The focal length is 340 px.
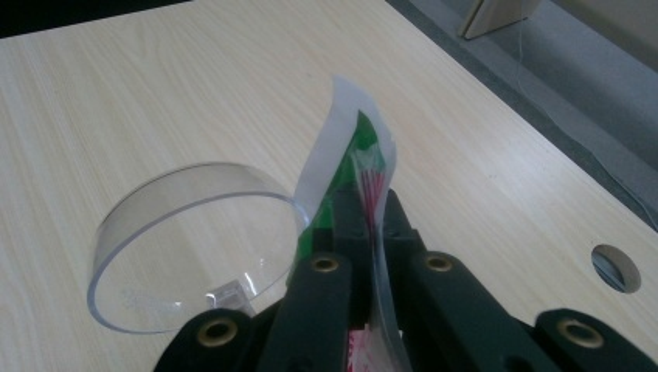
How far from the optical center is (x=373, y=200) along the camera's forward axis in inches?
3.70

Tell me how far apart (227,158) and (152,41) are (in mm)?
187

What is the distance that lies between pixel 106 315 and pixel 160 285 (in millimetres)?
153

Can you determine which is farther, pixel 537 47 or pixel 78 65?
pixel 537 47

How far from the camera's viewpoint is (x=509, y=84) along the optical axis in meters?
1.478

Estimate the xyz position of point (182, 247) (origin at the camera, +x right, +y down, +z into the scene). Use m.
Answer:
(-0.117, 0.049, 0.270)

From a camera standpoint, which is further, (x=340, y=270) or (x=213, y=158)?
(x=213, y=158)

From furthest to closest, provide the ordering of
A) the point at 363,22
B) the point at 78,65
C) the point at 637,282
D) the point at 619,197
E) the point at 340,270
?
1. the point at 619,197
2. the point at 363,22
3. the point at 78,65
4. the point at 637,282
5. the point at 340,270

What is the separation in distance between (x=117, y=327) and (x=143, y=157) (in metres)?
0.225

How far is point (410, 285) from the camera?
2.67 inches

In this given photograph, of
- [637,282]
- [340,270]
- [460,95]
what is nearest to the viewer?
[340,270]

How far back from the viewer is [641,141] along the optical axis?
4.680 ft

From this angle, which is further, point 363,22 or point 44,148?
point 363,22

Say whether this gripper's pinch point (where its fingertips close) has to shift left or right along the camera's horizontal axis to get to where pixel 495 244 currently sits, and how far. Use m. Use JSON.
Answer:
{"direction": "right", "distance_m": 0.150}

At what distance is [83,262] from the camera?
0.829 ft

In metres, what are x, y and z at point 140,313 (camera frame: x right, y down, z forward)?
(-0.072, 0.049, 0.129)

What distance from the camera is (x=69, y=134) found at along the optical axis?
30.7cm

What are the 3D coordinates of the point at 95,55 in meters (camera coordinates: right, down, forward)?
(-0.250, -0.141, 0.360)

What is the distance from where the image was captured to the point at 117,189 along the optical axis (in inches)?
11.27

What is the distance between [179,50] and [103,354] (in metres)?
0.311

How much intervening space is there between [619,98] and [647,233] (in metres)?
1.639

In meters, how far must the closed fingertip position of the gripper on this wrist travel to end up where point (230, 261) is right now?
0.189

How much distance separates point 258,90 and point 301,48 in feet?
0.302

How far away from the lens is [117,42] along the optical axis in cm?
37.3

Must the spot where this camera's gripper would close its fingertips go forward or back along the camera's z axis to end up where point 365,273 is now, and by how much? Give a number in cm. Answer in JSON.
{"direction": "back", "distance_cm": 3.3}

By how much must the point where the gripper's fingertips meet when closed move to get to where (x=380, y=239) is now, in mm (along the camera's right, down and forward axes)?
(4, 6, -32)

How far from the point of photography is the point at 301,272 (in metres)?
0.068
